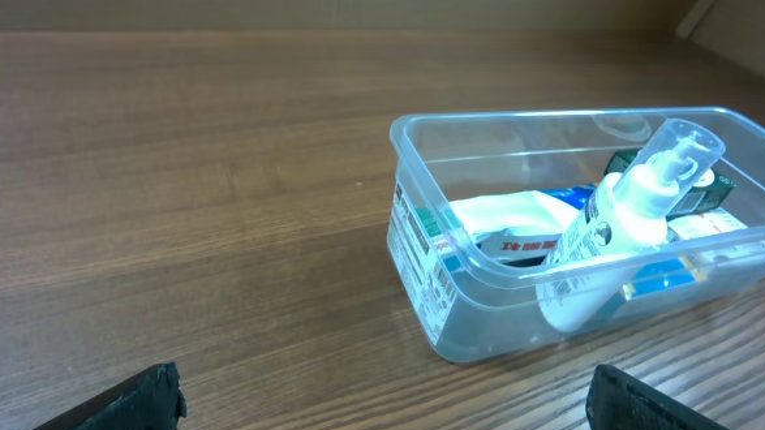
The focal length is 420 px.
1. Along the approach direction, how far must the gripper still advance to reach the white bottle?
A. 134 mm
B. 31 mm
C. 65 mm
A
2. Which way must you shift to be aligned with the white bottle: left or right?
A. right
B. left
A
